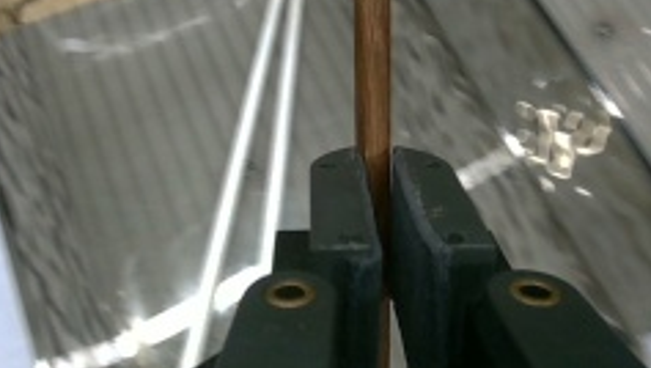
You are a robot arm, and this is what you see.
Tell me which of the spot at pixel (x=611, y=130) and the spot at pixel (x=265, y=146) sits nearer to the lens.

The spot at pixel (x=611, y=130)

Distance from camera to the spot at pixel (x=613, y=240): does it exceed 9.9cm? (Y/N)

Y

Find the real distance, not the image one, between the spot at pixel (x=611, y=130) and the spot at pixel (x=265, y=146).

Roughly 13.8cm

Is distance camera to the spot at pixel (x=199, y=168) smaller than 46cm? (Y/N)

Y

How far are the spot at pixel (x=284, y=92) and the spot at pixel (x=138, y=146) from each other?

Roughly 6.9cm

how far away is the spot at pixel (x=284, y=92) from the camera in this shot

Roughly 27.0cm

Depth of the spot at pixel (x=138, y=146) from the viewer?

Roughly 26.1cm

